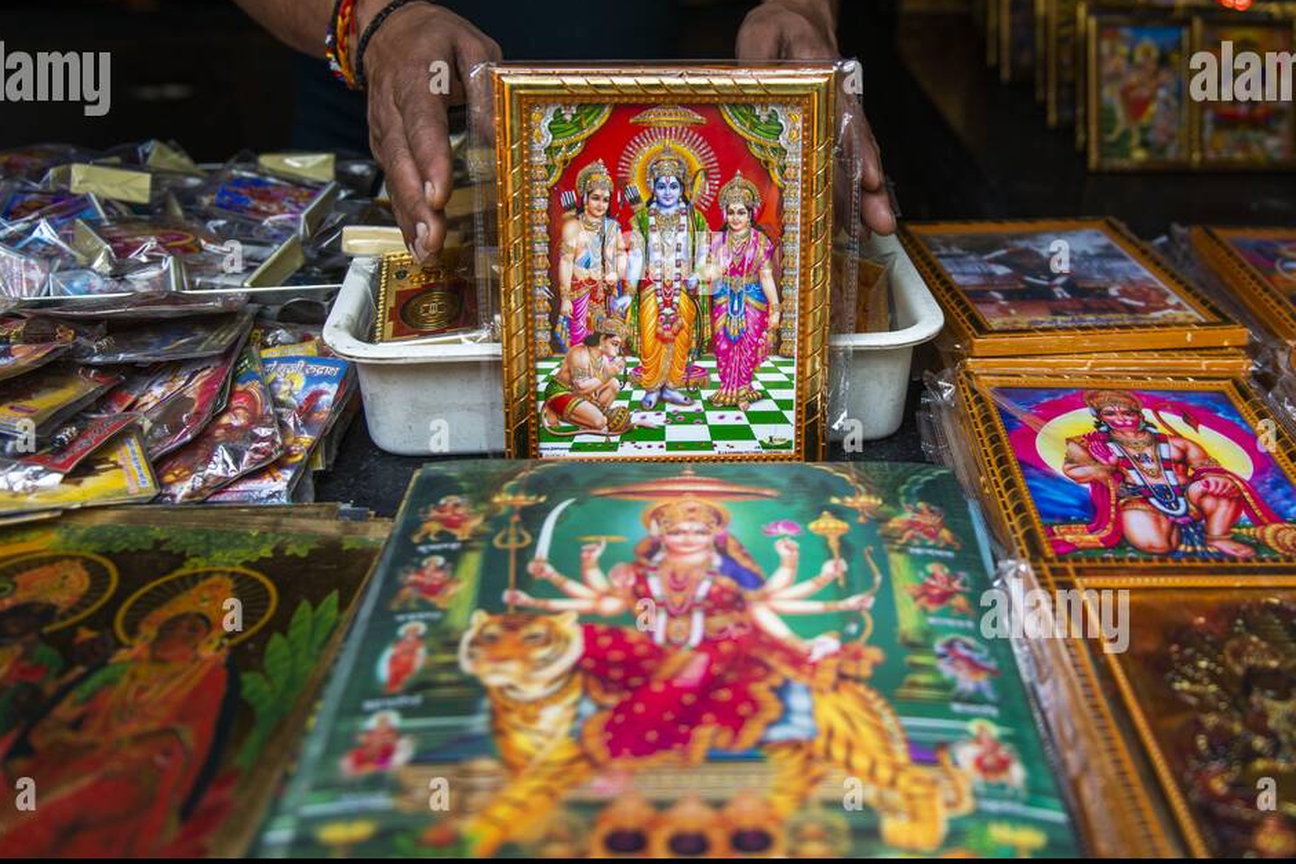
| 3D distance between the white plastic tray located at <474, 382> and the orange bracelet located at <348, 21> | 24.8 cm |
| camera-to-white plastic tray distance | 95.1 cm |
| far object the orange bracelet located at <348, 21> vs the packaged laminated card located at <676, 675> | the orange bracelet |
